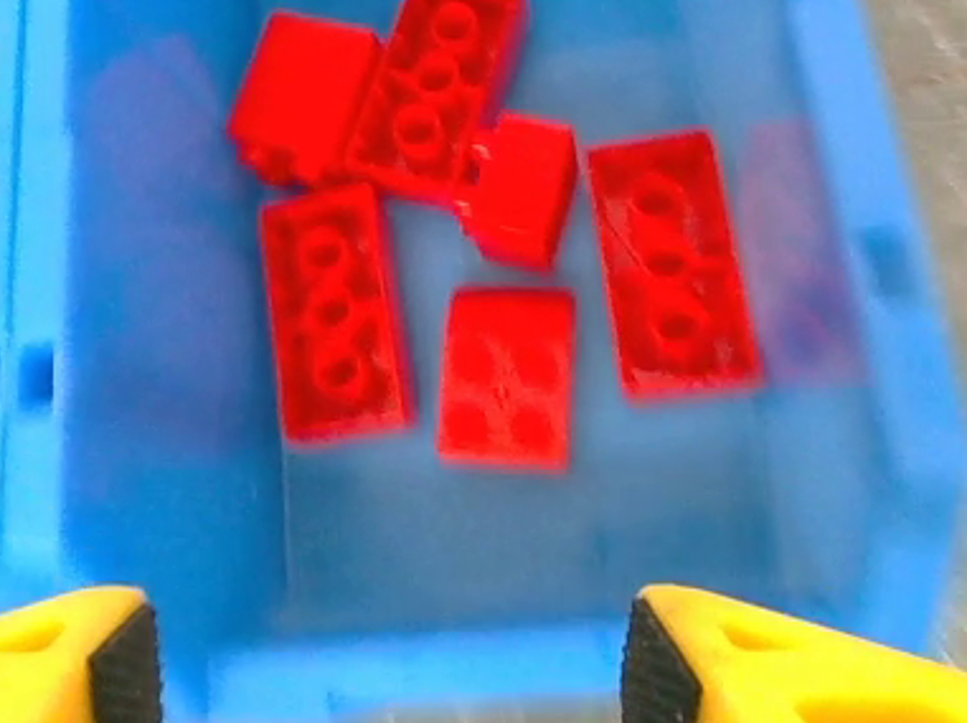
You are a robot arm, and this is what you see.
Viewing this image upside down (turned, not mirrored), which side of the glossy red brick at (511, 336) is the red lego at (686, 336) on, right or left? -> Left.
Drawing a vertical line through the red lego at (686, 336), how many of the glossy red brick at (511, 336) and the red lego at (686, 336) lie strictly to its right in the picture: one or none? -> None.
